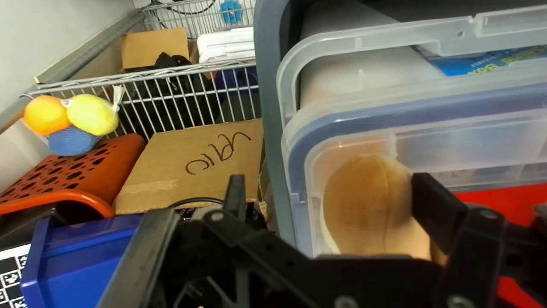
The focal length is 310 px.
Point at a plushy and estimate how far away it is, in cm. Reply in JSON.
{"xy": [44, 116], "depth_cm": 53.4}
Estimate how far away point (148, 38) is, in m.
0.93
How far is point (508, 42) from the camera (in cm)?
21.3
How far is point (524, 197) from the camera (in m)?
0.19
